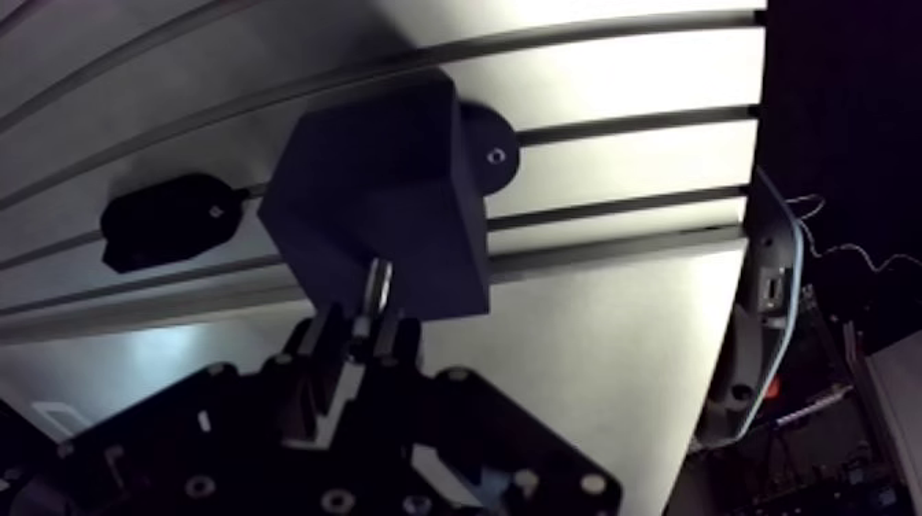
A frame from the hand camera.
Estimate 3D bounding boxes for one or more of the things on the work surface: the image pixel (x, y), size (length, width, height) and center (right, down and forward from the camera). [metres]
black plastic part: [181, 218], [0.098, 0.039, 0.026], [-0.166, -0.020, 0.260] m

